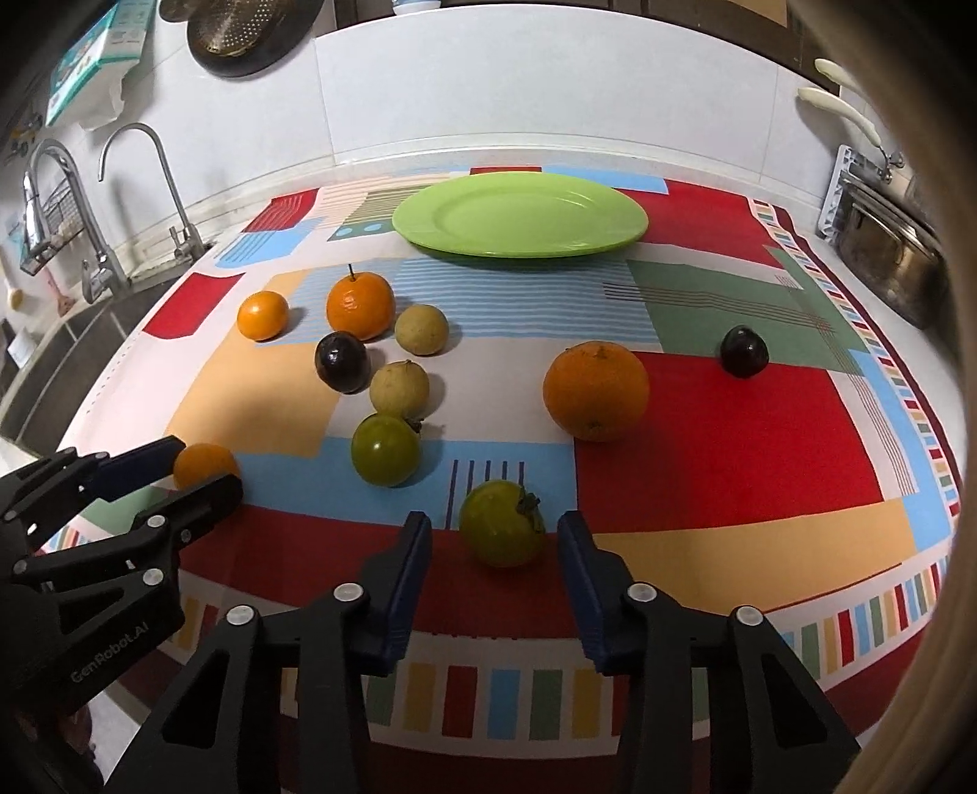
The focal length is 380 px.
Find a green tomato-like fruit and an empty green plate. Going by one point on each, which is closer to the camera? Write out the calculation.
Green tomato-like fruit: pixel (501, 530), depth ≈ 11.0 cm
Empty green plate: pixel (519, 214), depth ≈ 30.1 cm
Compare the depths: 11.0 < 30.1
Answer: green tomato-like fruit
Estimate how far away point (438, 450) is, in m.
0.154
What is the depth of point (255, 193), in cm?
39.2
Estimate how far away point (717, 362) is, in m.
0.183
